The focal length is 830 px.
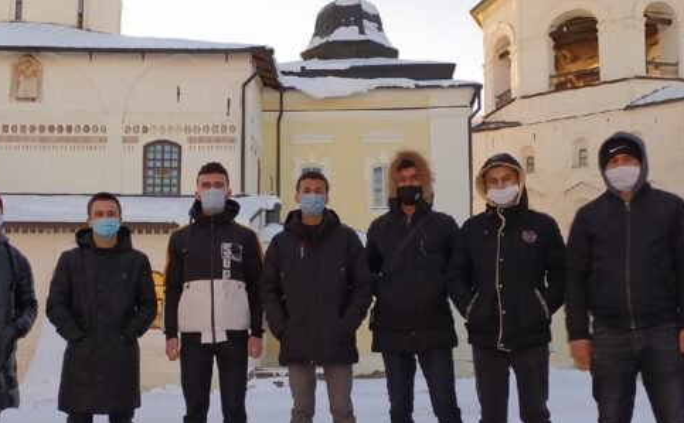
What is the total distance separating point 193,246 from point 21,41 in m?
18.6

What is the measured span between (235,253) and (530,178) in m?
24.1

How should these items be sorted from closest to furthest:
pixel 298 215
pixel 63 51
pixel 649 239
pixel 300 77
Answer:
pixel 649 239, pixel 298 215, pixel 63 51, pixel 300 77

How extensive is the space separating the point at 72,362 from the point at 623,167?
10.4 feet

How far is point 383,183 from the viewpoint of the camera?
2361cm

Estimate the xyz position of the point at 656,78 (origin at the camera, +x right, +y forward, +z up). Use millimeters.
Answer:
(9606, 25992, 4045)

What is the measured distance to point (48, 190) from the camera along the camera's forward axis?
21.1 metres

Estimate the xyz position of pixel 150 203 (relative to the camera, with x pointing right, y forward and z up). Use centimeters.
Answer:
(-455, 1968, 20)

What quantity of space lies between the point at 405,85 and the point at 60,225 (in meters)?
10.7

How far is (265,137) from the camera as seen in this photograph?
24.0m

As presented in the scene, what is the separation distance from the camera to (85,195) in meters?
20.3

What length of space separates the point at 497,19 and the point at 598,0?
11.9 ft

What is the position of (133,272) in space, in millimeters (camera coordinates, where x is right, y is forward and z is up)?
(-1237, 4880, -361)

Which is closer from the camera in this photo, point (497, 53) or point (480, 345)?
point (480, 345)

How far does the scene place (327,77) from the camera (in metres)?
25.1

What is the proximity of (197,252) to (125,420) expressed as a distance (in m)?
1.08

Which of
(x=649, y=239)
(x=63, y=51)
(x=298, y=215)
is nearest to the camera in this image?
(x=649, y=239)

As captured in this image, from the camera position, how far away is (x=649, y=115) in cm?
2553

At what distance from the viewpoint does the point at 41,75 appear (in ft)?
70.2

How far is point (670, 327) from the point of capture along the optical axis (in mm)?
4051

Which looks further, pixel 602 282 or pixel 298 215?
pixel 298 215

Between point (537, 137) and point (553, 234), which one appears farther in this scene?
point (537, 137)

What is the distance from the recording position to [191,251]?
5015 mm
